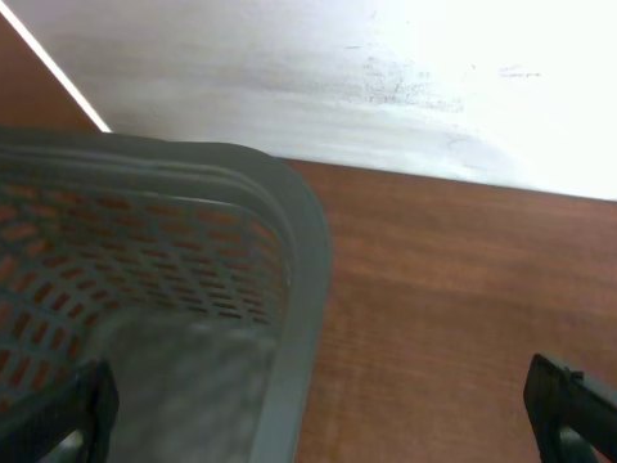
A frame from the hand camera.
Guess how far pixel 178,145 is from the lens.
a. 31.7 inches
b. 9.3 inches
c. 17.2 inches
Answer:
b. 9.3 inches
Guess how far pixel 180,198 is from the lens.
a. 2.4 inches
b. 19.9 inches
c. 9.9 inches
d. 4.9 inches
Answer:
c. 9.9 inches
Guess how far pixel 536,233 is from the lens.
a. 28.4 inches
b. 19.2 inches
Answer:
b. 19.2 inches
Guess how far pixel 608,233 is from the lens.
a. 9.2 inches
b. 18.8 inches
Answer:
b. 18.8 inches
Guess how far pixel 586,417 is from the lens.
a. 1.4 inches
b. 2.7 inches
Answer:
b. 2.7 inches
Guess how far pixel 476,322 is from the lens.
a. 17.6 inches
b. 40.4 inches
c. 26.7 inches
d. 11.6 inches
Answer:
a. 17.6 inches
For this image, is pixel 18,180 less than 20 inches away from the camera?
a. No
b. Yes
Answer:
b. Yes
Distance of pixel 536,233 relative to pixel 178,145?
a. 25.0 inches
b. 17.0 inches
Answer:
b. 17.0 inches
